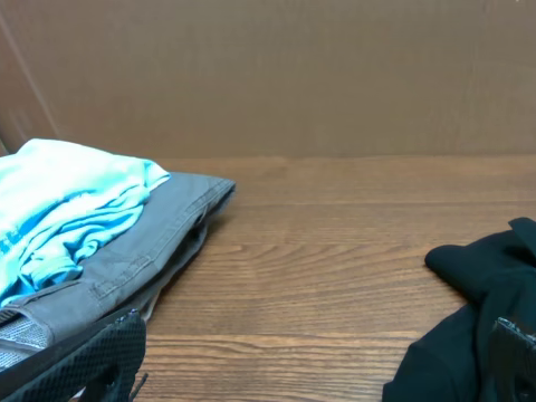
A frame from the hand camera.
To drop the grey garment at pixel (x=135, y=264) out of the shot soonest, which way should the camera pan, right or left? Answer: right
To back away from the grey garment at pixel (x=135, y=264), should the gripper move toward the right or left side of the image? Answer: right
